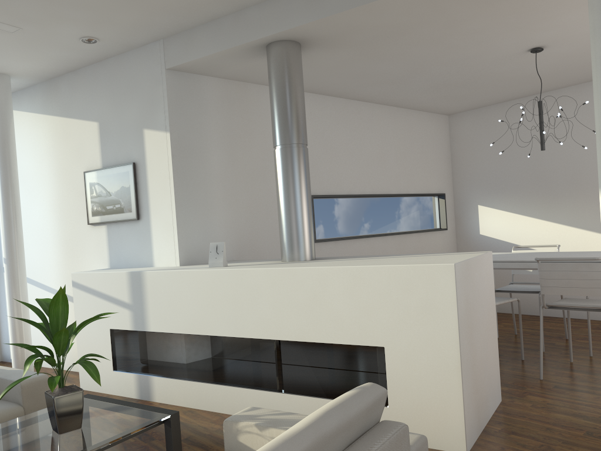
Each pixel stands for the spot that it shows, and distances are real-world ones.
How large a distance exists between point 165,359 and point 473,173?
12.9 ft

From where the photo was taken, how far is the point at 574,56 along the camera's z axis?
3.95 m

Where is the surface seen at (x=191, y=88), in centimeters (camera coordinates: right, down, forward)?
(-77, -107, 370)

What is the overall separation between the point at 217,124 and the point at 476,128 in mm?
3105

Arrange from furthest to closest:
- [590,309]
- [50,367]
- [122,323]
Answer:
[50,367], [122,323], [590,309]

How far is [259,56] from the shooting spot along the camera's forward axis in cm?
343

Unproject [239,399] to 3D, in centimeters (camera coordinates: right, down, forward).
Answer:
(-35, 91, 296)

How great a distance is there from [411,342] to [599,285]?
137 centimetres

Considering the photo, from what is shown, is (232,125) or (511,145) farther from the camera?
(511,145)

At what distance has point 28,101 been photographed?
4.44 meters

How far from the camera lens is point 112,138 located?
12.8ft

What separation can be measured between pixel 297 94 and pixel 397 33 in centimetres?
72

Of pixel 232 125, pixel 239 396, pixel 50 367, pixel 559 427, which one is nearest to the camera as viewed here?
pixel 559 427

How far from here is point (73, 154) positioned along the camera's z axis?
13.6 feet

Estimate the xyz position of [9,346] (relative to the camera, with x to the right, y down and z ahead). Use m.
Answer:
(-2.69, 0.99, 4.81)

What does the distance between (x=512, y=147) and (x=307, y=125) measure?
230 centimetres

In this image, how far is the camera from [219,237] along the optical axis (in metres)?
3.81

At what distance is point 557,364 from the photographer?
3542 mm

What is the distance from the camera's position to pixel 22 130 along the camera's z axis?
4503 mm

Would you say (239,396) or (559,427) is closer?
(559,427)

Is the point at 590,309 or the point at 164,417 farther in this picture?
the point at 590,309

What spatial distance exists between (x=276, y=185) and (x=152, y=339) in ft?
4.17

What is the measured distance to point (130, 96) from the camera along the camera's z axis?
12.4ft
